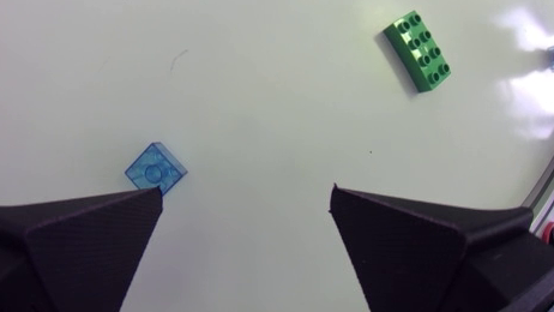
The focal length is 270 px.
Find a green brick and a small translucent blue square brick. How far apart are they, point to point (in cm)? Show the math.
Green brick: at (409, 36), depth ≈ 18.3 cm
Small translucent blue square brick: at (156, 169), depth ≈ 17.7 cm
Offset in the image plane ≈ 21.8 cm
Depth offset = 18.3 - 17.7 = 0.6 cm
Total distance = sqrt(offset in the image plane^2 + depth offset^2) = sqrt(21.8^2 + 0.6^2) = 21.8 cm
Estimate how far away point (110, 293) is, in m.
0.067
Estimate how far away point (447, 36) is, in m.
0.200
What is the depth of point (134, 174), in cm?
17.6
